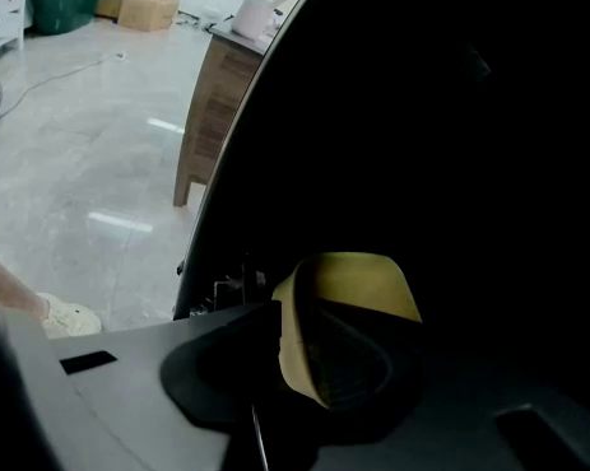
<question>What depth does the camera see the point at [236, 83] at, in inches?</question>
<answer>17.4 inches.</answer>
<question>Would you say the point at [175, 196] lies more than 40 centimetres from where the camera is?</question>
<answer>Yes.</answer>
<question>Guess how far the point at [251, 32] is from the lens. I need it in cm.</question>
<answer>35.5 centimetres.</answer>
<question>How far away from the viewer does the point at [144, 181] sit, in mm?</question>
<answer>917 millimetres.</answer>
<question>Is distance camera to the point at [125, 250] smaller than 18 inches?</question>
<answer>No.</answer>
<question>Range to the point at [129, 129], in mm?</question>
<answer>948 millimetres.</answer>
